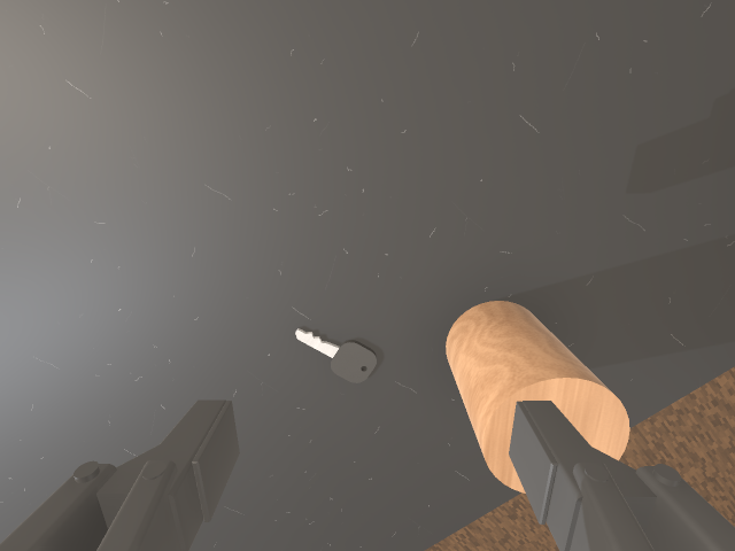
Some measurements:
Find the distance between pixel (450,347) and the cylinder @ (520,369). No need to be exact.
7 centimeters

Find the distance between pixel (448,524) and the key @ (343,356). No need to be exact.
16 centimeters

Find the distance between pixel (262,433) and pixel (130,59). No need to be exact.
23 centimeters

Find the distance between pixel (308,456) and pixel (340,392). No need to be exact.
6 centimeters

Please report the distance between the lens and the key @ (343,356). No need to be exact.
23 centimeters

